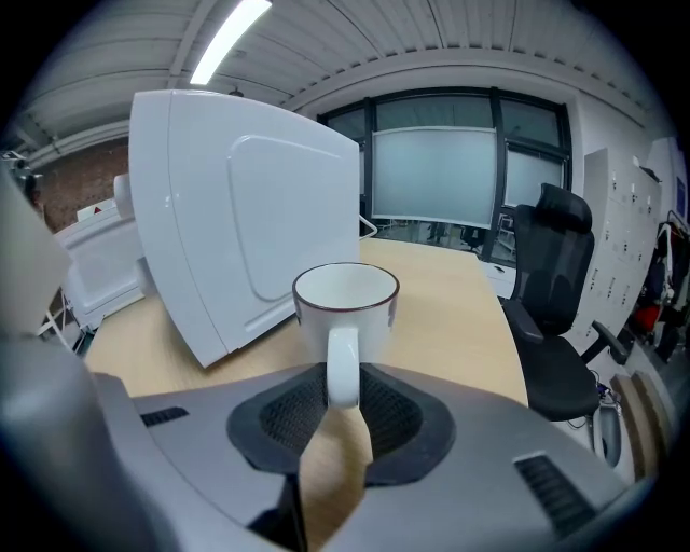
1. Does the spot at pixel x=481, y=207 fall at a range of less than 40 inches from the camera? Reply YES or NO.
NO
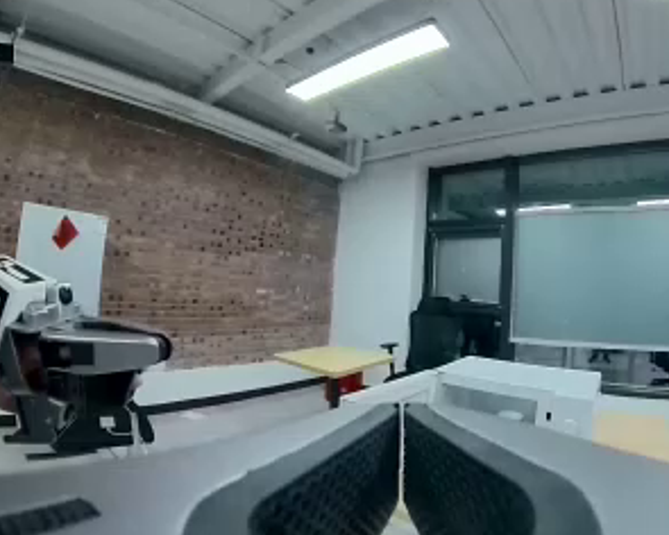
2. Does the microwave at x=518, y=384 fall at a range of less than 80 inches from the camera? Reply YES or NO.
YES
